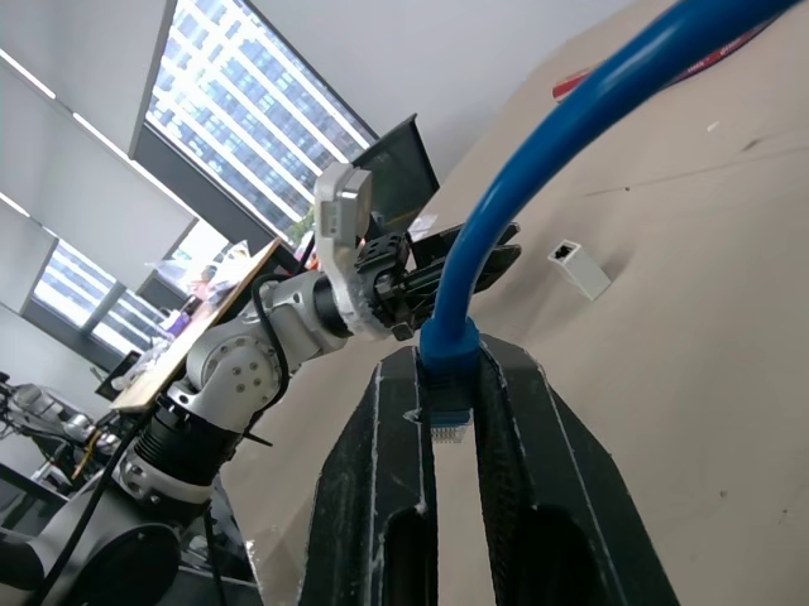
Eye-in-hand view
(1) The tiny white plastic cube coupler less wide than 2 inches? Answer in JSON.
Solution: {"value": true}
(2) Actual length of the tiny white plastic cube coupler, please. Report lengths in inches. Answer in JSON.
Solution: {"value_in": 1.5}
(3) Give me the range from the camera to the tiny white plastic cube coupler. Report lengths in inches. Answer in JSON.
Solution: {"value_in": 11.6}
